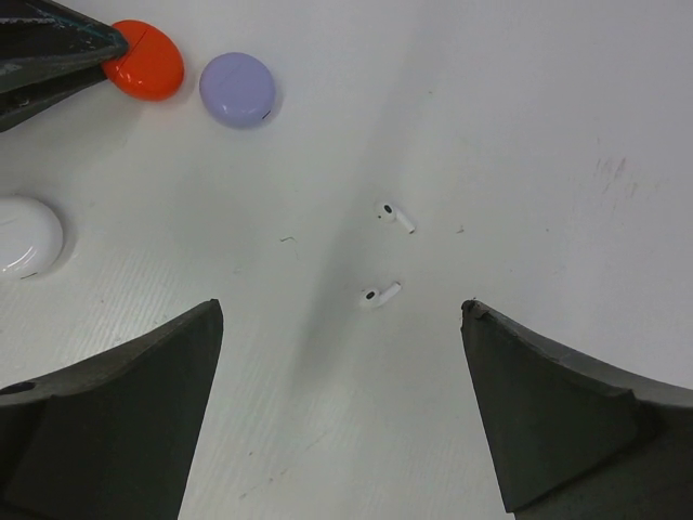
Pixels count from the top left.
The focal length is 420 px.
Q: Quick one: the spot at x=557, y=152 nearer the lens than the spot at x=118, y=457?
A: no
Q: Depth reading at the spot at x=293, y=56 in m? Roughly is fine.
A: 0.30
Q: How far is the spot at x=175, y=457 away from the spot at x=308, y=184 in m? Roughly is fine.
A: 0.21
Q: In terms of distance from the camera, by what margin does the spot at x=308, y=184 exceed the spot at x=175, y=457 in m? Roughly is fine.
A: 0.18
